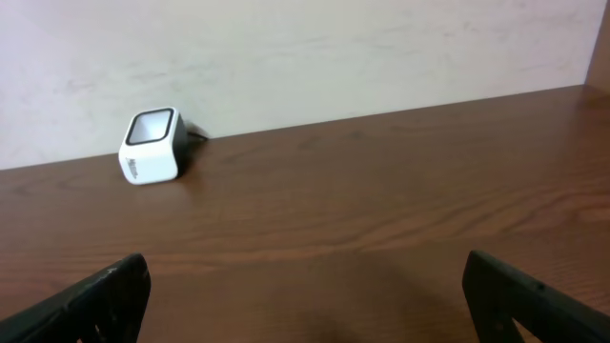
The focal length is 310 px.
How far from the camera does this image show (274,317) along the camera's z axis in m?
0.263

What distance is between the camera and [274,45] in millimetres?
532

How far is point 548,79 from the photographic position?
0.570 metres

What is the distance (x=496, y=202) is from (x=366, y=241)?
15.4cm

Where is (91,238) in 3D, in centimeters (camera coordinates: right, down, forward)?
(-27.5, 8.9, 39.8)

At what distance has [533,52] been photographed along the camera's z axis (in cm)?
54.6

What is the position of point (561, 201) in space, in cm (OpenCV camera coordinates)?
(27.6, 3.3, 32.6)

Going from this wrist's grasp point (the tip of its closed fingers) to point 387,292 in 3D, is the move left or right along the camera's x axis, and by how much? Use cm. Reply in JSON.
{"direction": "right", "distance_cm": 7.4}

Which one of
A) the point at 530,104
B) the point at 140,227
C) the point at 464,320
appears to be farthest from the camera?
the point at 530,104

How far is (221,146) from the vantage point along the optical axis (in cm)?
58.0

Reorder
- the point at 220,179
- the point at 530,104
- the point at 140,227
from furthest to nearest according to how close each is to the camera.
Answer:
the point at 530,104
the point at 220,179
the point at 140,227

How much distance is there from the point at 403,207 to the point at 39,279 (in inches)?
16.70

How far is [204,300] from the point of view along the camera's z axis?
0.289 meters

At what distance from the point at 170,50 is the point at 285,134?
0.247m

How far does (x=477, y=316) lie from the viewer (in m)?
0.089

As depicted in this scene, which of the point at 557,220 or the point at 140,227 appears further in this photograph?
the point at 140,227

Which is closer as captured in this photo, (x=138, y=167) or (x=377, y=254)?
(x=377, y=254)

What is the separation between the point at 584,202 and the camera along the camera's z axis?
319 millimetres

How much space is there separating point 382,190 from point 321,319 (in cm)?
19.0

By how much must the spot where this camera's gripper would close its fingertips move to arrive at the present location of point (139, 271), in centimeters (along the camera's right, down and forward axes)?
(-4.7, -0.6, -0.6)

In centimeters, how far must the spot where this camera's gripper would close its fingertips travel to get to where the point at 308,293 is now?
19.8

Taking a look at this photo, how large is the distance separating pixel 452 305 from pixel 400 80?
42.5 centimetres

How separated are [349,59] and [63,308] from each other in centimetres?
54.8

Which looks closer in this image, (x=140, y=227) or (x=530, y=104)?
(x=140, y=227)

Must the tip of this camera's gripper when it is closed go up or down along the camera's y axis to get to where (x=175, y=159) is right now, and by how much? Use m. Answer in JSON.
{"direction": "up", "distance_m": 0.052}

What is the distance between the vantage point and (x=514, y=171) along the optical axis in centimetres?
38.1

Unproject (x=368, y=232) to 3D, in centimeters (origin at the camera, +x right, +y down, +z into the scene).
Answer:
(7.1, 6.7, 33.1)
